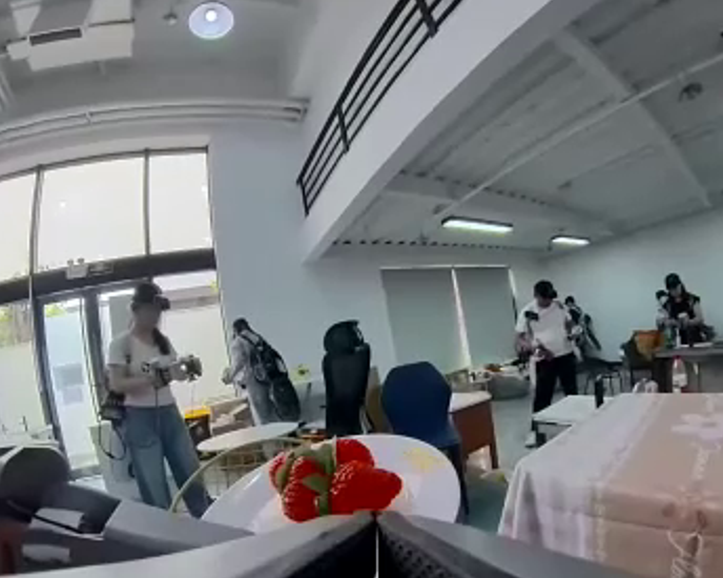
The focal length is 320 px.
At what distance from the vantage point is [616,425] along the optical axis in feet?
2.054

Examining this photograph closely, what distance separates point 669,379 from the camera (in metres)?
2.438

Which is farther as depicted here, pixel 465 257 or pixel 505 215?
pixel 465 257

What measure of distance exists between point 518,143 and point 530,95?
2.178 ft

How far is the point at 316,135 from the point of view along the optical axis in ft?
14.439

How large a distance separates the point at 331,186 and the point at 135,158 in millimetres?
3091

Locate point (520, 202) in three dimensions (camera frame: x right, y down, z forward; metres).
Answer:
(2.067, -1.203, 3.984)

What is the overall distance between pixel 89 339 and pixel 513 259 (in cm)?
701.9

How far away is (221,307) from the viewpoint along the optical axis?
409.6cm

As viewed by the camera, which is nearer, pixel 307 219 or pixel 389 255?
pixel 307 219

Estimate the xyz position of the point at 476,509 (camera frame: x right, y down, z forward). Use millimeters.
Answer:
(618, 1158, 1365)

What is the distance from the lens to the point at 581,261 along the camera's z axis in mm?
5082

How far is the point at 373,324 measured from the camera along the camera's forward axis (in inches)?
189.44

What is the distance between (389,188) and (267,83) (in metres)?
3.054

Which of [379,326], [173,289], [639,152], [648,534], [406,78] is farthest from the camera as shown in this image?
[379,326]

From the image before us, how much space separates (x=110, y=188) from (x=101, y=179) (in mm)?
199

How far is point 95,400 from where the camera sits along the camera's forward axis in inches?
129.36

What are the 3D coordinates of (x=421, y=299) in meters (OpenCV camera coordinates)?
(1.000, 0.161, 5.279)

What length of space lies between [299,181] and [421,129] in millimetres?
3048

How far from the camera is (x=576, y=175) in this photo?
3380 mm

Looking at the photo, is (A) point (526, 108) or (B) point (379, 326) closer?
(A) point (526, 108)

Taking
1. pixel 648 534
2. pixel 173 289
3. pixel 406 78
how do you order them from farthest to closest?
pixel 173 289 > pixel 406 78 > pixel 648 534

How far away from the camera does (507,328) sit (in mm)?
5547
